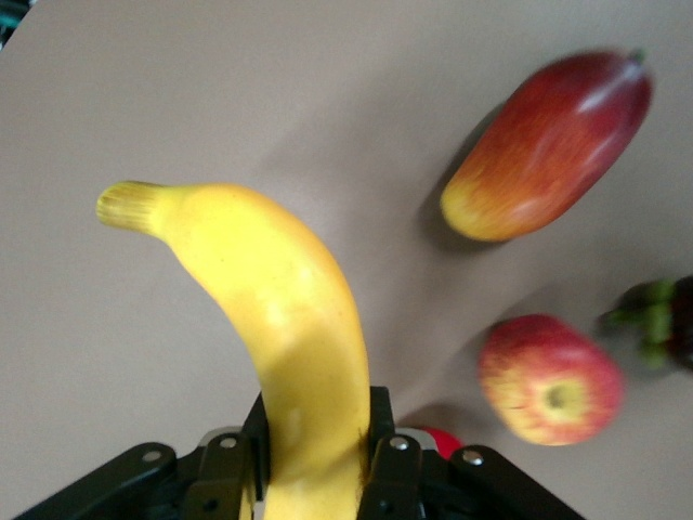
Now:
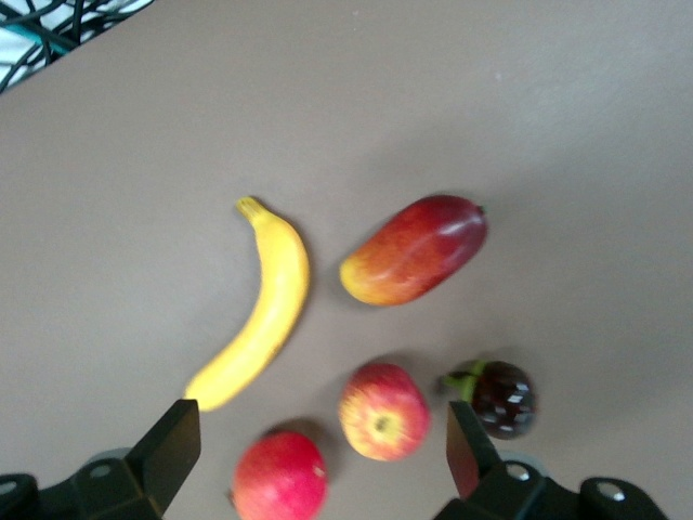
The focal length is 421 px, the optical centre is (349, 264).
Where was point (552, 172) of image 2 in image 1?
out of view
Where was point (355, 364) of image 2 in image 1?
[484, 324]
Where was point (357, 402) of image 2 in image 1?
[515, 376]
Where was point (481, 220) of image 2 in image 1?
[640, 71]
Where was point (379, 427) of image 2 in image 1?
[554, 403]
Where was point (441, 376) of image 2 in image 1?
[605, 313]
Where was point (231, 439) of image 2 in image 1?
hidden
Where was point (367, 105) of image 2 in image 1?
out of view
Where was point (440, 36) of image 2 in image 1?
out of view
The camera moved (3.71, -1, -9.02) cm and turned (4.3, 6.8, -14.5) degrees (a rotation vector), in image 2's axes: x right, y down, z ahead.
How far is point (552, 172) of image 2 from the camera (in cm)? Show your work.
Same point in image 1: out of view, so can't triangulate
Depth by eye ~ 35.4 cm
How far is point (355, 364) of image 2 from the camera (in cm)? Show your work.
Same point in image 1: (484, 324)
Lens distortion: small
Corrected for the turn = (484, 324) rotated by (-4.3, -6.8, 14.5) degrees = (410, 380)
Parallax in x = 410 - 355 = 55 px
Pixels from centre = 410 - 349 = 61 px
Depth = (focal length * move right - pixels from centre * move ahead) / parallax = (421 * 3.71 - 61 * (-9.02)) / 55 = (1561.91 - (-550.22)) / 55 = 2112.13 / 55 = 38.4 cm
